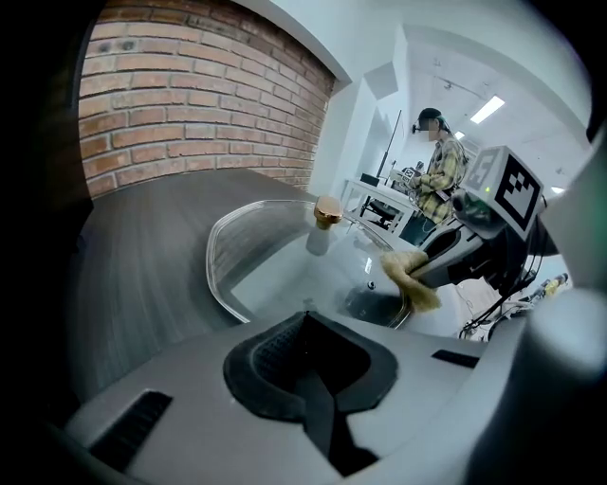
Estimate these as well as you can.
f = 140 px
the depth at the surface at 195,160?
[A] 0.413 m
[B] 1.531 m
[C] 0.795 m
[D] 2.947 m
A
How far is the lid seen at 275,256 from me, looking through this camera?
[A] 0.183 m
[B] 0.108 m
A
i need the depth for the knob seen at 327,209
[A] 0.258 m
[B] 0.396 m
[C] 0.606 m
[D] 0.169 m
D
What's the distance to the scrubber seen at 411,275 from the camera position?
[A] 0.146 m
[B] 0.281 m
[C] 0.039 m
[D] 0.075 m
A
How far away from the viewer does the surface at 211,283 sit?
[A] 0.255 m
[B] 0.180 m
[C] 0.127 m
C
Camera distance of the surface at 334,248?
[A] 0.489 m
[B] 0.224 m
B
